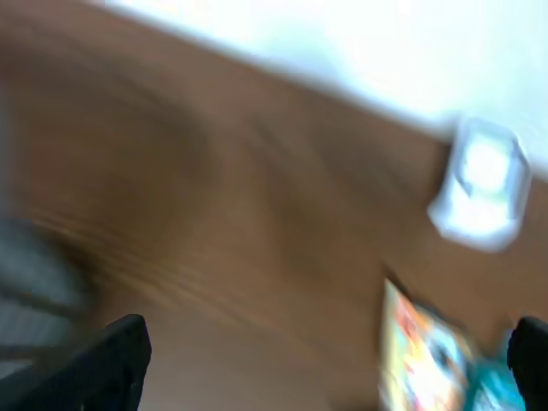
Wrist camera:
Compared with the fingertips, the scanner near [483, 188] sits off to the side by 19 centimetres to the right.
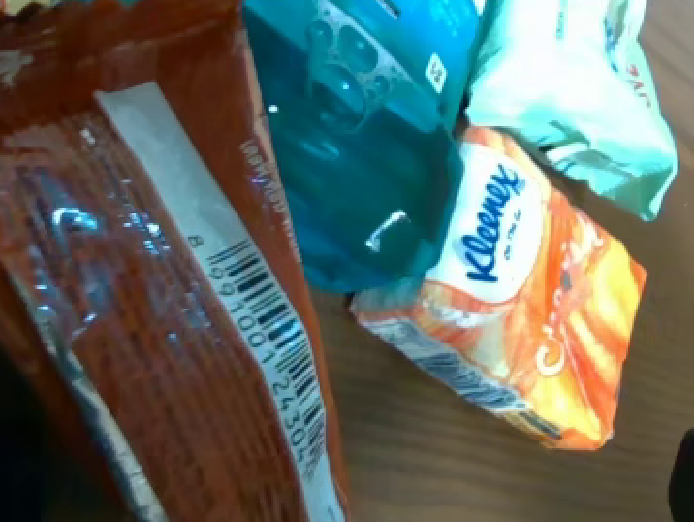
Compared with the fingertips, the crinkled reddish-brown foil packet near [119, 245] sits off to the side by 2 centimetres to the left.
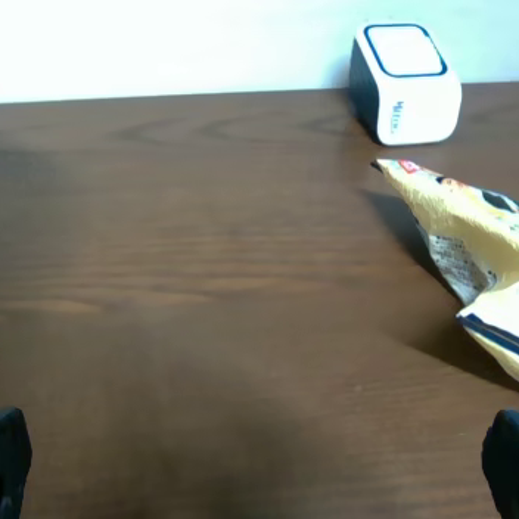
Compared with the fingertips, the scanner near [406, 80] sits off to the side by 15 centimetres to the right.
